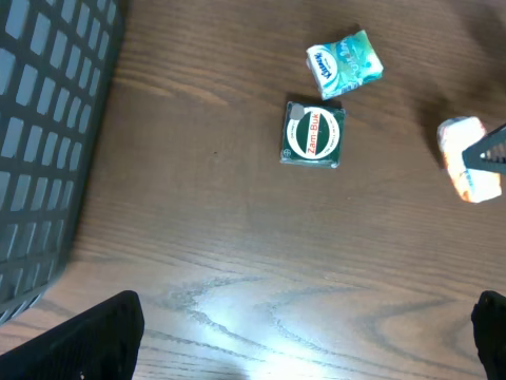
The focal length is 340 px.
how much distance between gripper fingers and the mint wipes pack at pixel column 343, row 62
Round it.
Roughly 12 inches

